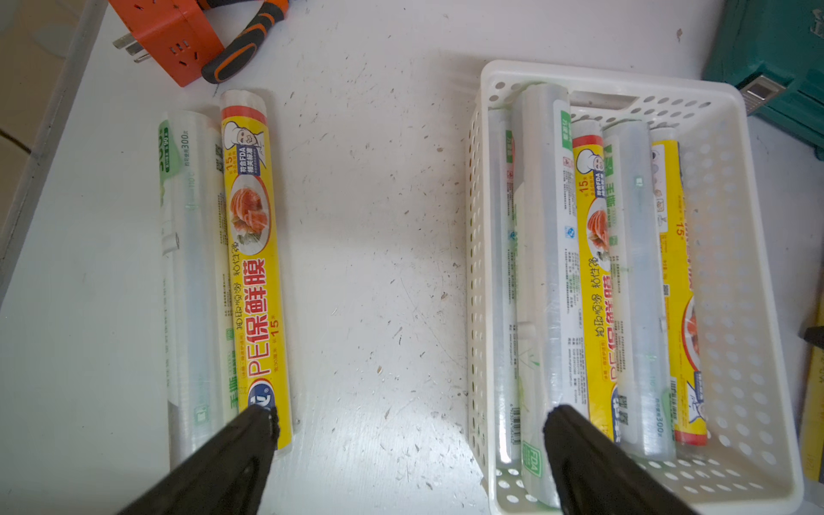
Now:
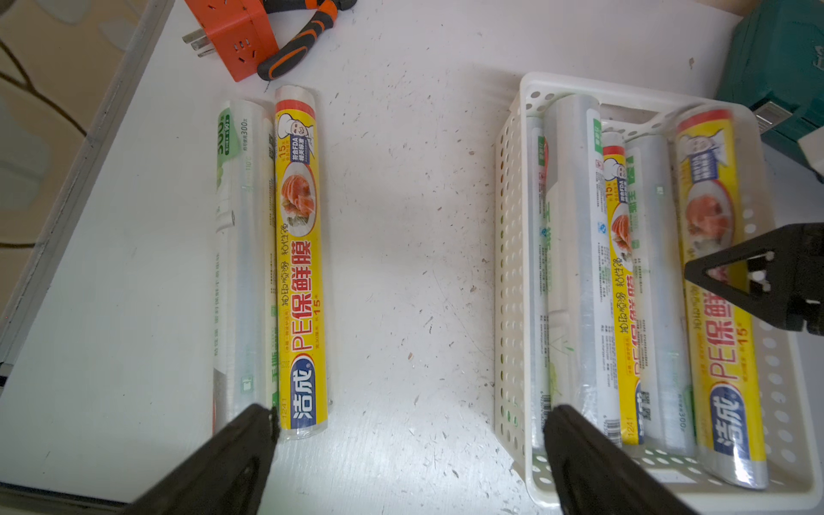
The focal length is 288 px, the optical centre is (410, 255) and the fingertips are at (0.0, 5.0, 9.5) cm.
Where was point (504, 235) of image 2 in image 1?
[473, 239]
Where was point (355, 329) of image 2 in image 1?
[320, 345]
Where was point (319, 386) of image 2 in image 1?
[279, 411]
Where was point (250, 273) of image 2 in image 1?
[200, 298]
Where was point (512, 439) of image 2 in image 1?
[480, 454]
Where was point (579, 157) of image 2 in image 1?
[545, 155]
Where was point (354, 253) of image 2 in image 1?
[317, 266]
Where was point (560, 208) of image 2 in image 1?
[526, 212]
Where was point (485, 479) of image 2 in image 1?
[459, 489]
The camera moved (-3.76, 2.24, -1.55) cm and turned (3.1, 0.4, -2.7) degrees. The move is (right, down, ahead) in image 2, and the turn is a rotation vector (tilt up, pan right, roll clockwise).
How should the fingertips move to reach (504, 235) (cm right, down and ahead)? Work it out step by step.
Same point in image 1: (473, 239)
Lens distortion: small
Corrected for the turn = (473, 239) rotated by (-3.1, -0.4, 2.7) degrees = (471, 258)
Parallax in x = 471 - 504 = -33 px
Pixels from centre = 471 - 410 = 61 px
Depth = (focal length × move right - pixels from centre × move ahead) / parallax = (288 × (-3.76) - 61 × (-1.55)) / (-33) = (-1082.88 - (-94.55)) / (-33) = -988.33 / (-33) = 29.9 cm
Right of the camera ≈ 9.7 cm
Down from the camera ≈ -1.9 cm
Offset = (right, down, depth) - fingertips = (9.7, -1.9, 29.9) - (0.0, 5.0, 9.5) = (9.7, -6.9, 20.4) cm
Between the fingers? no
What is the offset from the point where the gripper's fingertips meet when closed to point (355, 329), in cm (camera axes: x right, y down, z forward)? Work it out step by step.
Same point in image 1: (320, 345)
Lens distortion: small
Corrected for the turn = (320, 345) rotated by (-3.1, -0.4, 2.7) degrees = (312, 358)
Parallax in x = 312 - 355 = -43 px
Pixels from centre = 312 - 410 = -98 px
Depth = (focal length × move right - pixels from centre × move ahead) / parallax = (288 × (-3.76) - (-98) × (-1.55)) / (-43) = (-1082.88 - 151.9) / (-43) = -1234.78 / (-43) = 28.7 cm
Right of the camera ≈ -5.5 cm
Down from the camera ≈ 6.9 cm
Offset = (right, down, depth) - fingertips = (-5.5, 6.9, 28.7) - (0.0, 5.0, 9.5) = (-5.5, 1.9, 19.2) cm
Between the fingers? no
